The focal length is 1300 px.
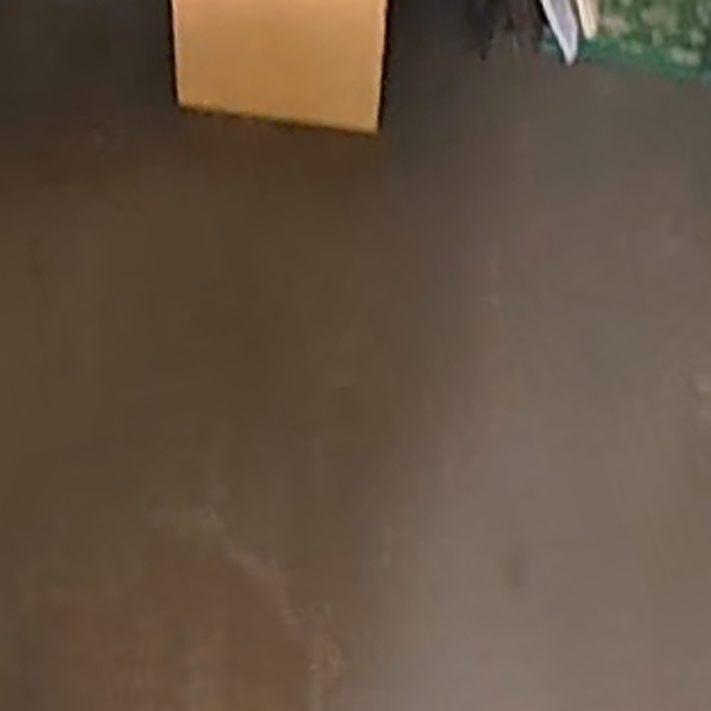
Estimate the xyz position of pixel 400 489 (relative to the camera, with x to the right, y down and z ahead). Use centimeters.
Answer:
(5.5, 16.5, 159.7)

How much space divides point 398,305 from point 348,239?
0.134 meters

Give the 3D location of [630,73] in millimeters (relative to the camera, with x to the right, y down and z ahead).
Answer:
(413, -424, 1989)

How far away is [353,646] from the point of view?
1.489 metres

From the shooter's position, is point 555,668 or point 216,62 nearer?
point 555,668

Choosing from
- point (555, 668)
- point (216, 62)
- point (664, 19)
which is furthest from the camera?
point (664, 19)

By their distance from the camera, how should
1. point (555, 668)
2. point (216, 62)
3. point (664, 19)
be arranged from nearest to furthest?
point (555, 668) → point (216, 62) → point (664, 19)

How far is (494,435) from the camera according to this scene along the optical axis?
1.639m

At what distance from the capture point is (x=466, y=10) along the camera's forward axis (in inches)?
76.65

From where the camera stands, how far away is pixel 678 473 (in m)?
1.620

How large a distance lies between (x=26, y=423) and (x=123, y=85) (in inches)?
27.07

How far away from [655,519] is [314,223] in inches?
24.12

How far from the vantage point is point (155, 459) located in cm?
160.5

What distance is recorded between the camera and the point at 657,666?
1.494 metres

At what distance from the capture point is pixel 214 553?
5.042 ft

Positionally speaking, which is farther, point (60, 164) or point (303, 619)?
point (60, 164)

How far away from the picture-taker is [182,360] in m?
1.697

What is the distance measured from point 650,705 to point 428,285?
23.81 inches

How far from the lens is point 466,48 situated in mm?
1987

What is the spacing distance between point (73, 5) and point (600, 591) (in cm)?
121.6

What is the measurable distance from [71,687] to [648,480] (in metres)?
0.733

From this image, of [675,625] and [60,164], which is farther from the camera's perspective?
[60,164]

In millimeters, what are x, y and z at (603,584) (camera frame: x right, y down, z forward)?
(292, 271, 1548)
